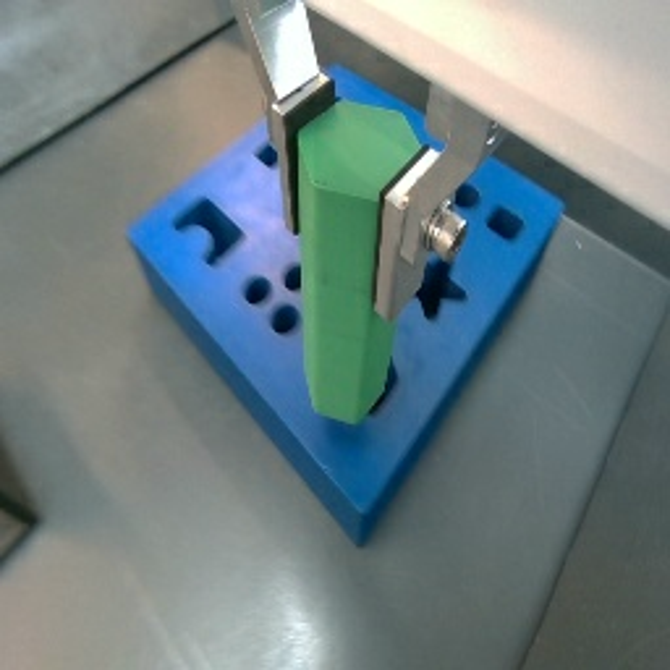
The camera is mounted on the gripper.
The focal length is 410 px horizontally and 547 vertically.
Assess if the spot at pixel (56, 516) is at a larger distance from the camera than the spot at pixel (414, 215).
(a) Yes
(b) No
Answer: a
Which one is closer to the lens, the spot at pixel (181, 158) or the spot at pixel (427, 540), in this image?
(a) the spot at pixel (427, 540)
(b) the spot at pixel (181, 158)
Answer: a
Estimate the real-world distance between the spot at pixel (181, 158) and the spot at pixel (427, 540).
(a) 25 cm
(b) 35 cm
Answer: b
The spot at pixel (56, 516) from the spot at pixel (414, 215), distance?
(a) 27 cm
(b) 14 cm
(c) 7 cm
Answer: a
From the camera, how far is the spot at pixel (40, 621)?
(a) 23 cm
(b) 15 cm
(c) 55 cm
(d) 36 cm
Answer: a
